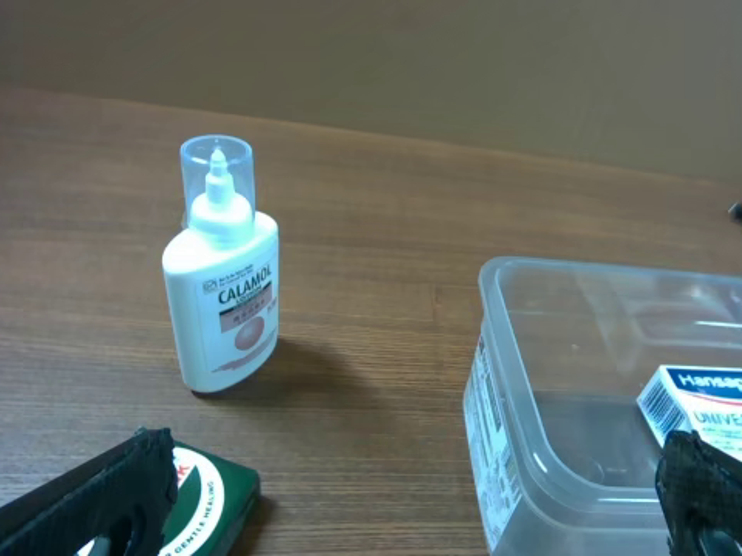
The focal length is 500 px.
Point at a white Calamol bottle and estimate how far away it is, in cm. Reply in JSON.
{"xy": [221, 254], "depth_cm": 22.9}
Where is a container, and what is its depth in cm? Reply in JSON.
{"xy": [589, 323], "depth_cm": 28.0}
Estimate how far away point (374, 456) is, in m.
0.267
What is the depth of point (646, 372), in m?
0.314
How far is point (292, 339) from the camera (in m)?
0.322
